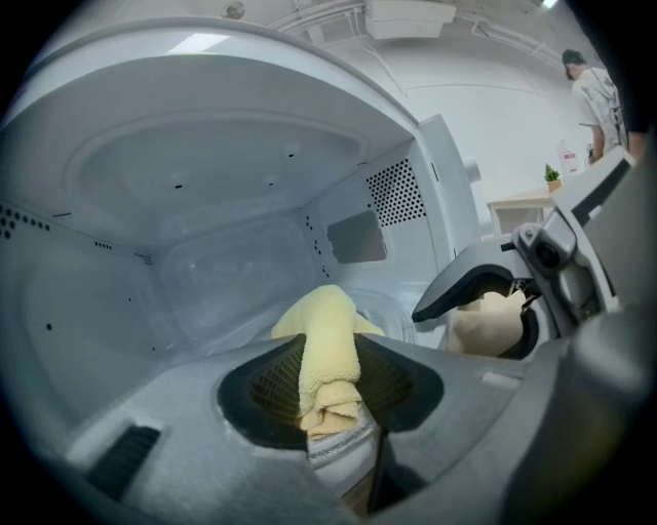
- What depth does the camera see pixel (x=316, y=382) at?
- Around 7.1 cm
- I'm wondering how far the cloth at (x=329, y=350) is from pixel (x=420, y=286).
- Around 14.7 cm
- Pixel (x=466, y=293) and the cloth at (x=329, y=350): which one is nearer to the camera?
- The cloth at (x=329, y=350)
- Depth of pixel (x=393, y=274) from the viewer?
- Around 19.8 cm
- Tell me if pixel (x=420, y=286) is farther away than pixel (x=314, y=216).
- No
